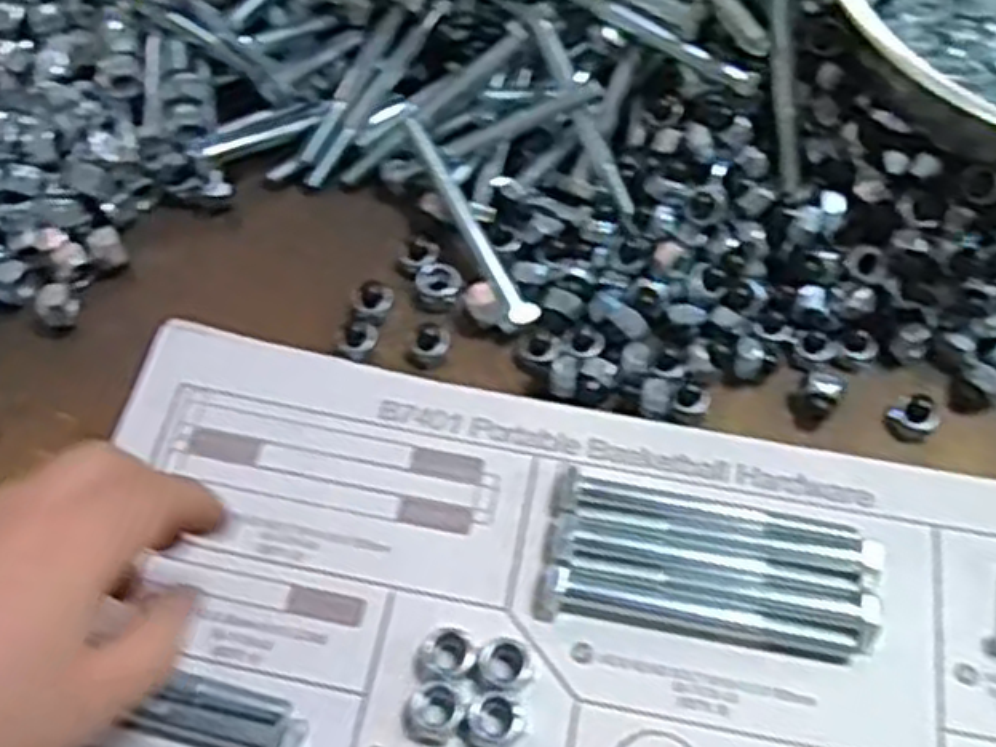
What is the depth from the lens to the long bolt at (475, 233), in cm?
47.5
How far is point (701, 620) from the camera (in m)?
0.37
